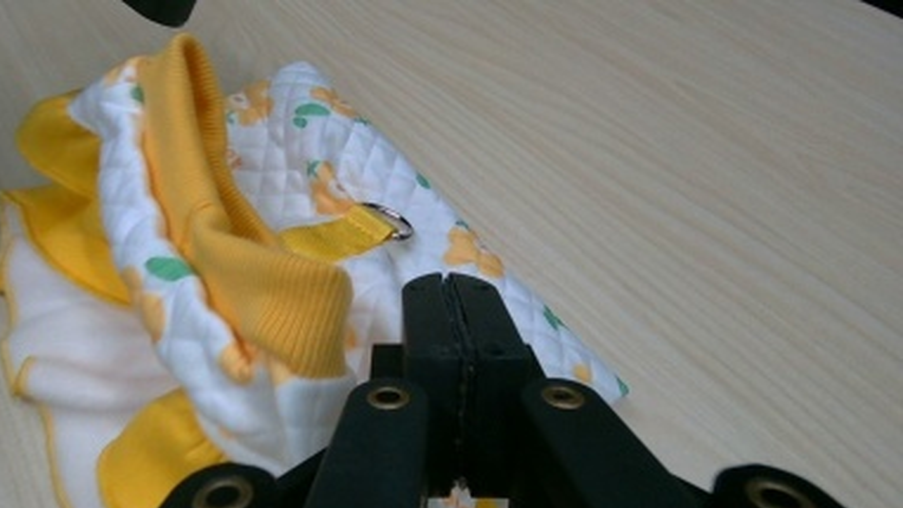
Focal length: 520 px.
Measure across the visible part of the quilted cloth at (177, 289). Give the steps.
Real size: about 18.1 cm
Opposite edges: (3, 347), (445, 202)
Size in the image = sqrt((445 - 3)^2 + (347 - 202)^2) = 465 px
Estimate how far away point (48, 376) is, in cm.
19.0
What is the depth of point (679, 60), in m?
0.299
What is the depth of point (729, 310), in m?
0.208
